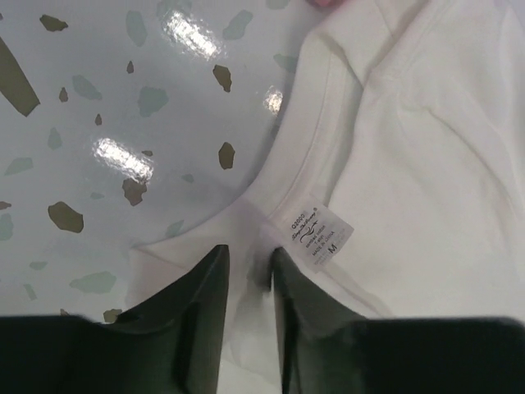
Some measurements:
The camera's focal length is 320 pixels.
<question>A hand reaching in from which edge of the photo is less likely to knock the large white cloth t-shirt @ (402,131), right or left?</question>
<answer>left</answer>
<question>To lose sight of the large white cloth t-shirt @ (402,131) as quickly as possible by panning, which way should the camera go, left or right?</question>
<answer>left</answer>
